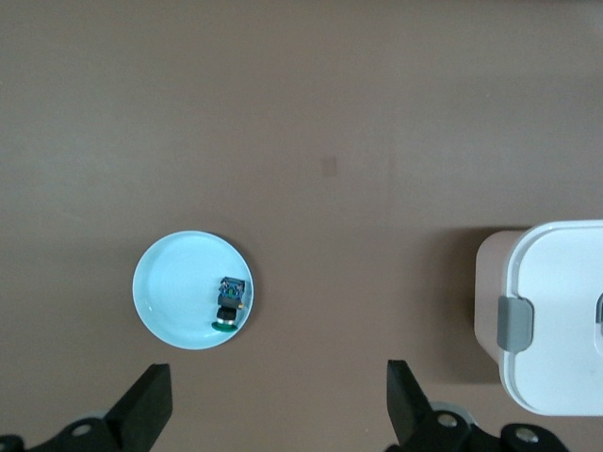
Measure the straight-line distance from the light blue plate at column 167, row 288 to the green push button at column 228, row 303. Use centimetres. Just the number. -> 10.8
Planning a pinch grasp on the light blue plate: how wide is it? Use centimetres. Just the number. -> 18.5
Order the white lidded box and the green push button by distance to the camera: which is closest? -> white lidded box
